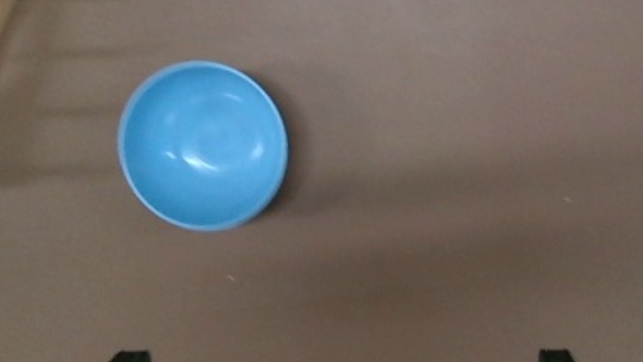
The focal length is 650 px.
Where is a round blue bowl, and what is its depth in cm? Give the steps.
Pixel: (202, 135)
Edges: (118, 146), (286, 146)
Size in pixels = 286 - 118 = 168 px
Real size: about 13.5 cm
Distance from the camera = focal length * real size / size in pixels = 650 * 13.5 / 168 = 52.2 cm
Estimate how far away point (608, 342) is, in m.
0.567
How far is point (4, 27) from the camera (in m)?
0.556
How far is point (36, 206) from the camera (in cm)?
57.1
